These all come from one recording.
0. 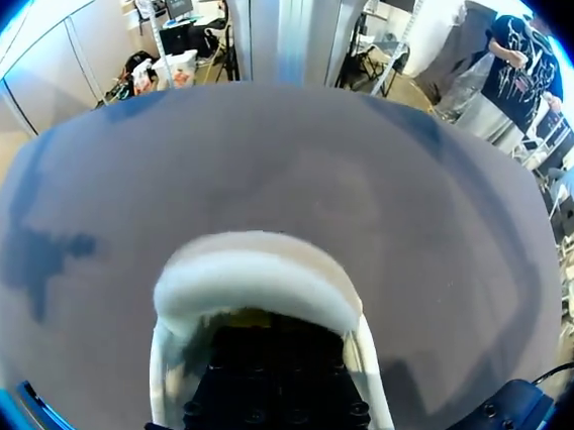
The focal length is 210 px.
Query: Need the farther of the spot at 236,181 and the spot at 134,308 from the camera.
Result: spot at 236,181
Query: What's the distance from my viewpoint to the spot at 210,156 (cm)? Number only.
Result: 19.5
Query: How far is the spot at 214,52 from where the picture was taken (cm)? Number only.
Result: 169.1
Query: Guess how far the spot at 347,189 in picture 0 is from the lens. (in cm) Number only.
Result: 18.9
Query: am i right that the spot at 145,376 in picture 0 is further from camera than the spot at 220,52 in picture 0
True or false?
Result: False
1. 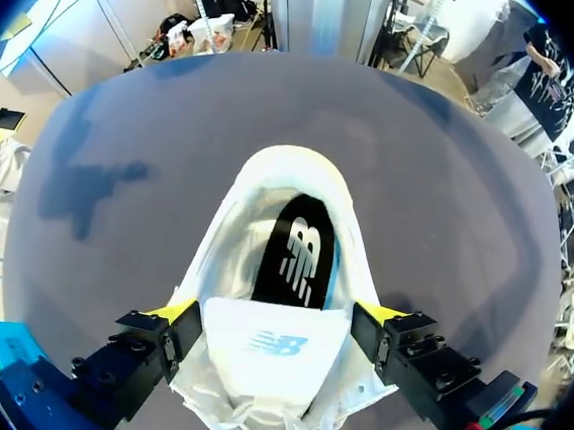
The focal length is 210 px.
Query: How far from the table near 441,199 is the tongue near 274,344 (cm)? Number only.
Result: 24.4
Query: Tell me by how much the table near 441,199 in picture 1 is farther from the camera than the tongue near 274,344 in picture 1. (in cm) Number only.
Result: 12.6
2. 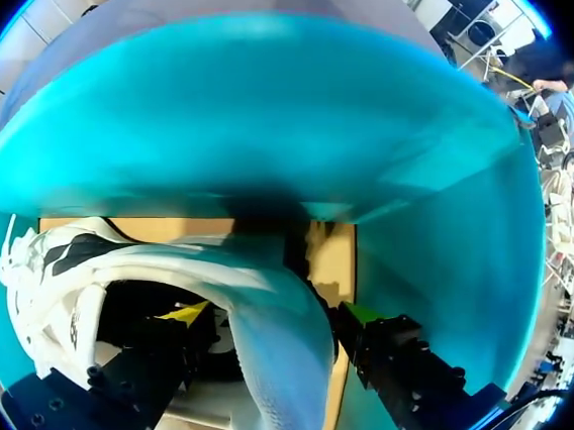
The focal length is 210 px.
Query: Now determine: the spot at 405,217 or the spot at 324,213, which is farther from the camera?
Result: spot at 324,213
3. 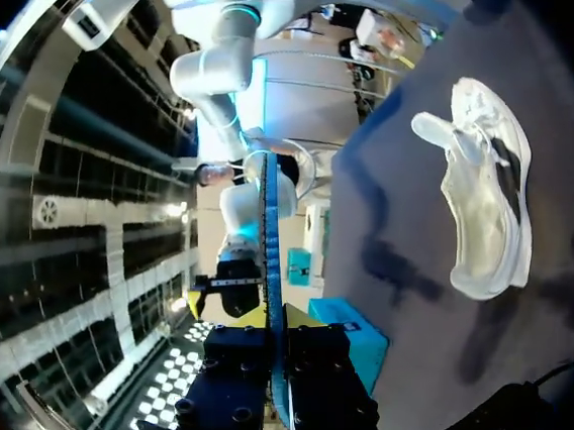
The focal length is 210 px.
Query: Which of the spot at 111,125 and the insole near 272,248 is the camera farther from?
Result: spot at 111,125
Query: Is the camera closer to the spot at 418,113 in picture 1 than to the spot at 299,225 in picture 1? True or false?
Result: False
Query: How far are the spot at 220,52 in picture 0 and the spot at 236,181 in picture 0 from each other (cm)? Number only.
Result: 237.7
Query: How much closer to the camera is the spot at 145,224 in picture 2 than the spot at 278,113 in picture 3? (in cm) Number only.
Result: 208.3
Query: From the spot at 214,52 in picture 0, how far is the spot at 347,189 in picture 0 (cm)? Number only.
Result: 241.1
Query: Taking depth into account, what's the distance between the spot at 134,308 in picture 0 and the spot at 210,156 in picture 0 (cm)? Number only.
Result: 15.6
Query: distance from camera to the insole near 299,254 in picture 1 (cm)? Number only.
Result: 14.5
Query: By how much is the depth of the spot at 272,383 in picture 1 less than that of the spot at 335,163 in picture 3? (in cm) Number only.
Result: 94.6
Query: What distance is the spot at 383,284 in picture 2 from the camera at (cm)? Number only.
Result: 11.5
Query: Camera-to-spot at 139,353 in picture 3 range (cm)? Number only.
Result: 391.5
